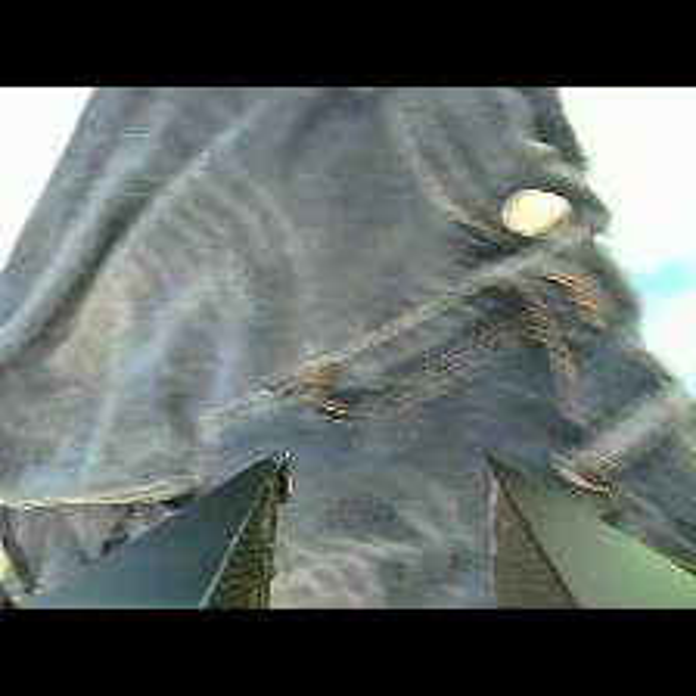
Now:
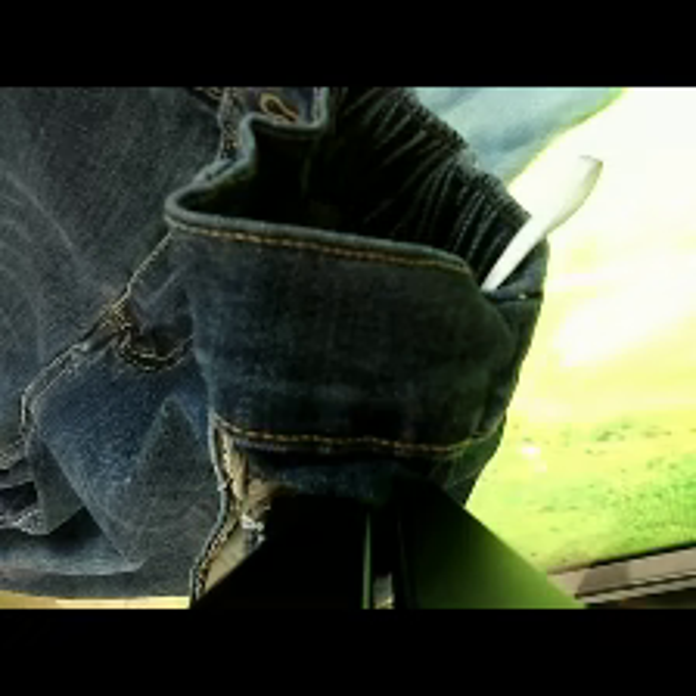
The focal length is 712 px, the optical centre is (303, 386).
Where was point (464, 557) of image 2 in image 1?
on the gripper
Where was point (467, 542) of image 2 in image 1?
on the gripper
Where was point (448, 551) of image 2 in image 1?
on the gripper
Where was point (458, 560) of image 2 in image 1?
on the gripper
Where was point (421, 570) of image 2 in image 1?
on the gripper
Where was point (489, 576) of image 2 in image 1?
on the gripper
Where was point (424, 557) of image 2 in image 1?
on the gripper
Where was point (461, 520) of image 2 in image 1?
on the gripper
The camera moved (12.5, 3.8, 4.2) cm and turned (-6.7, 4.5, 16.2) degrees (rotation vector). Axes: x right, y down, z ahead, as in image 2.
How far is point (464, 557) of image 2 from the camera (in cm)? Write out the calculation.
Match in image 1: it moves with the camera, so can't triangulate
Depth ≈ 11.4 cm
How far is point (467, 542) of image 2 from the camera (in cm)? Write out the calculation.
Match in image 1: it moves with the camera, so can't triangulate
Depth ≈ 11.9 cm
